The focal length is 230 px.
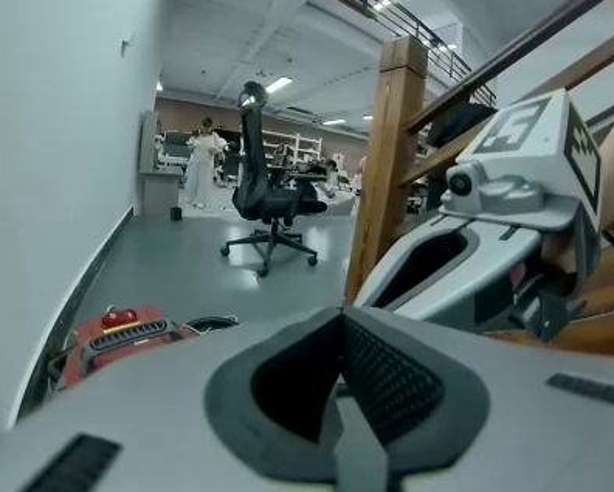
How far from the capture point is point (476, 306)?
0.100 metres

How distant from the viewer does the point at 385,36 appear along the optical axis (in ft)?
7.357

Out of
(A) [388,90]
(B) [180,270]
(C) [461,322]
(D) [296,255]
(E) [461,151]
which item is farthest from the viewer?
(D) [296,255]

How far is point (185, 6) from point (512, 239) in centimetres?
378.2

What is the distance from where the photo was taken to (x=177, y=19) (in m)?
2.094

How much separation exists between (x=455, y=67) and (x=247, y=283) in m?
5.340

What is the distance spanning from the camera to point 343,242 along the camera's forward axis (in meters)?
2.160

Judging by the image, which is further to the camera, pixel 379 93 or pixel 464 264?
pixel 379 93

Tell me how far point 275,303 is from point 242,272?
361 mm

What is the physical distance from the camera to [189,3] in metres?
1.809

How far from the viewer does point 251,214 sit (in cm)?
140.4

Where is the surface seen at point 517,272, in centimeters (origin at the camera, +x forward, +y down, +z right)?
(11.2, 2.2, 12.5)

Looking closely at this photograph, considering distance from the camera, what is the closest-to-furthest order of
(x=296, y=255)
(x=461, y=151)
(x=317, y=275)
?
1. (x=461, y=151)
2. (x=317, y=275)
3. (x=296, y=255)

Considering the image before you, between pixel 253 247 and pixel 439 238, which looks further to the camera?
pixel 253 247

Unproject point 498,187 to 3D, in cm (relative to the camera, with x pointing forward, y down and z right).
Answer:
(11.5, -3.2, 11.9)

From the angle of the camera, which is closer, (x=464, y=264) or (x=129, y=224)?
(x=464, y=264)

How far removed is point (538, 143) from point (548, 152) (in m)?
0.012

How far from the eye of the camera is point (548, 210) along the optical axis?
89 mm

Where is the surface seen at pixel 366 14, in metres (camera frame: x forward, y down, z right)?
(2.240, -3.225, 0.772)

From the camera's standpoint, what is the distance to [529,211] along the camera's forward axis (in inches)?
3.83

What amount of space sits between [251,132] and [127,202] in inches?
54.18

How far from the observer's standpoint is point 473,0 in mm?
2109

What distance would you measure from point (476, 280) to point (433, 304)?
2.3 cm
